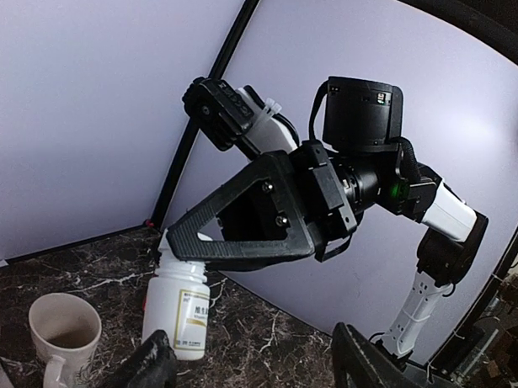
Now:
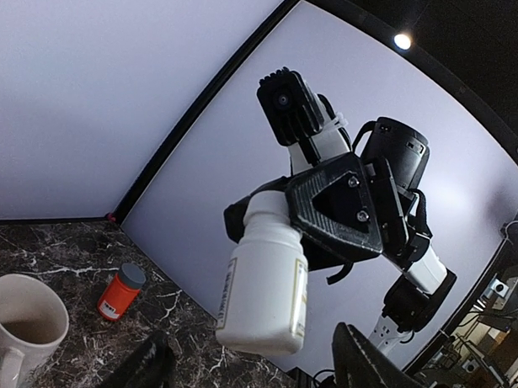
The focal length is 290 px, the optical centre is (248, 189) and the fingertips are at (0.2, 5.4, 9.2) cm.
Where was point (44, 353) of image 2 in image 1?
[82, 356]
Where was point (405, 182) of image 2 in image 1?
[376, 138]
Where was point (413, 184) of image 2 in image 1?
[394, 132]
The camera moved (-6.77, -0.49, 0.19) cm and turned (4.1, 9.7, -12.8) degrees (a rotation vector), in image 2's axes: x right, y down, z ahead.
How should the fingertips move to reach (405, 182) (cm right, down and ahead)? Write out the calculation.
In image 1: (376, 138)
Lens distortion: too large to triangulate
Depth ~ 23.9 cm
Right of the camera ~ 14.4 cm
Down from the camera ~ -0.7 cm
From the fingertips = (right, down, depth) - fingertips = (14.4, -0.7, 23.9) - (0.2, 5.4, 9.2) = (14.2, -6.1, 14.7) cm
Between the fingers? no
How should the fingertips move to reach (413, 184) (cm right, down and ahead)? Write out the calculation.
In image 1: (394, 132)
Lens distortion: too large to triangulate
Depth ~ 25.2 cm
Right of the camera ~ 16.2 cm
Down from the camera ~ -0.5 cm
From the fingertips = (right, down, depth) - fingertips = (16.2, -0.5, 25.2) - (0.2, 5.4, 9.2) = (16.0, -5.9, 16.0) cm
Between the fingers? no
